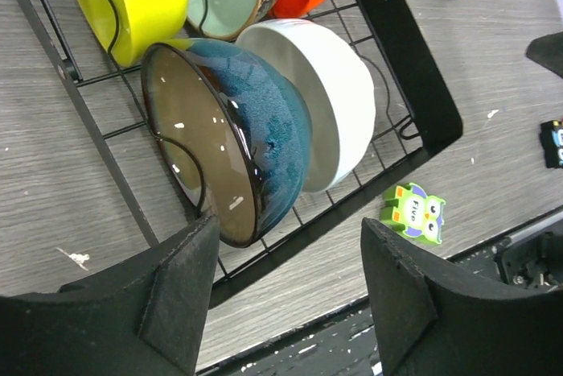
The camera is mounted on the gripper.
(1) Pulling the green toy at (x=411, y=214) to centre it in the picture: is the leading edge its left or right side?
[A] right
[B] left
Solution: B
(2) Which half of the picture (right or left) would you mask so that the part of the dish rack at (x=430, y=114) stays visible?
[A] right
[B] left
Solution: B
